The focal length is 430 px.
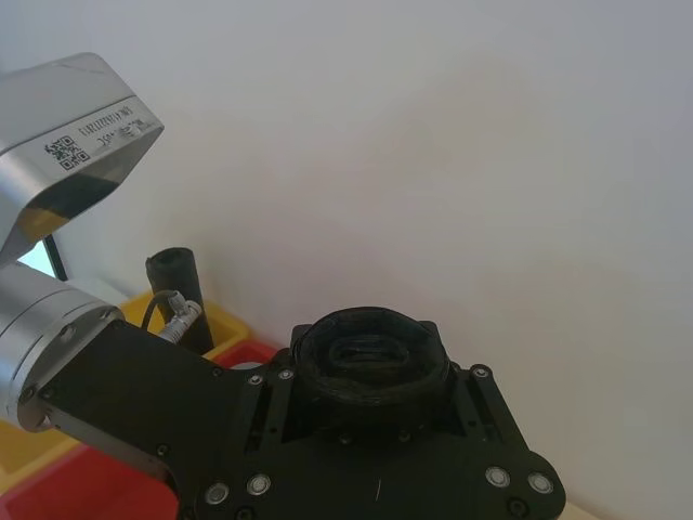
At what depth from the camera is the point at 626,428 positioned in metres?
0.25

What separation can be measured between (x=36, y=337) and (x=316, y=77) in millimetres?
239

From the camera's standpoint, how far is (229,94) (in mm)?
374

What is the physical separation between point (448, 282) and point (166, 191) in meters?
0.36

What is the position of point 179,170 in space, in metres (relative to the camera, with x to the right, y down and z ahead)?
(-0.187, -0.098, 0.468)

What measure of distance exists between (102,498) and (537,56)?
0.46 metres

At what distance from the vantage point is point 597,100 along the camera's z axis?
0.674 ft

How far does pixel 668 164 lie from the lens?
19.7 centimetres

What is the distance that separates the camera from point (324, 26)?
0.949 feet

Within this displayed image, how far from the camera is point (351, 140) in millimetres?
307

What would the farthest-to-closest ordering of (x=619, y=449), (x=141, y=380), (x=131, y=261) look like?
(x=131, y=261) → (x=619, y=449) → (x=141, y=380)

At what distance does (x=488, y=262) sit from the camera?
27.1 cm

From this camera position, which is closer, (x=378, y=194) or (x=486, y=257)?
(x=486, y=257)

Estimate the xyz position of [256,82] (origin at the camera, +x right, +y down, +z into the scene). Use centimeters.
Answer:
(-7.6, -14.5, 34.8)

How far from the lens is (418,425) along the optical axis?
0.12 meters

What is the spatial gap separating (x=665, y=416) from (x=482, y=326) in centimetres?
11.0

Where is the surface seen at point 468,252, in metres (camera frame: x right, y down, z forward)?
(0.078, -0.004, 0.278)

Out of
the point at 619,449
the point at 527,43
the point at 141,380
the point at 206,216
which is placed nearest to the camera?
the point at 141,380

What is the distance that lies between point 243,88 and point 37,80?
293 millimetres

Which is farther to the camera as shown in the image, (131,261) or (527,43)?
(131,261)

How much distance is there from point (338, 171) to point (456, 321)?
14.1 centimetres

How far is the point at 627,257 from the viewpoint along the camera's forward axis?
0.722 ft

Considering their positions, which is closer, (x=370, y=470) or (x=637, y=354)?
(x=370, y=470)
